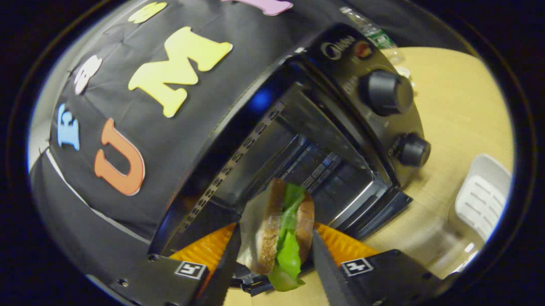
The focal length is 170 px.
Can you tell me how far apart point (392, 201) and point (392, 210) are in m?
0.012

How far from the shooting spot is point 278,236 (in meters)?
0.100

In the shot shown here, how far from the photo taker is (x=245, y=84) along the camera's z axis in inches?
18.59

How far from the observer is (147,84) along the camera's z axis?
1.301 feet

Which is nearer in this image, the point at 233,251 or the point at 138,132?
the point at 233,251

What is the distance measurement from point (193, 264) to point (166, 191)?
60.7cm

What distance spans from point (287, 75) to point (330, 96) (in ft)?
0.101

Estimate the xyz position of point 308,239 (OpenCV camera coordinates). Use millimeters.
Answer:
(27, 72, 103)

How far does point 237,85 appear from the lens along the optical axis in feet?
1.536

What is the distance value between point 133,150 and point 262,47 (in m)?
0.617

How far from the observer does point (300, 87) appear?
0.087m

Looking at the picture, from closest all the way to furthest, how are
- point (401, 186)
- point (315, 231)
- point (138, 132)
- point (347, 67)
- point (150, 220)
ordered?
point (347, 67), point (315, 231), point (401, 186), point (138, 132), point (150, 220)

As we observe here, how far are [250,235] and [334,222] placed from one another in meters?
0.120

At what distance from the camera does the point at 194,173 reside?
0.090 meters

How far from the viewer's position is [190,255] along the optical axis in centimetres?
6.8

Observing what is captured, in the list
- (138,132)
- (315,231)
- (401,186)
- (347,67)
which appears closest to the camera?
(347,67)

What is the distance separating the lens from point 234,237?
10.4cm

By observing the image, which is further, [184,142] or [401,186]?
[184,142]

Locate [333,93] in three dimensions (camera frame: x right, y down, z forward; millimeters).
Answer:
(37, -41, 89)

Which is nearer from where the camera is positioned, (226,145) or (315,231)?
(226,145)

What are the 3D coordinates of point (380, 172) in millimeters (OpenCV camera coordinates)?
(112, 22, 142)

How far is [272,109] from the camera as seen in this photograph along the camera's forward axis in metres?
0.086

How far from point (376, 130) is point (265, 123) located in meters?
0.083
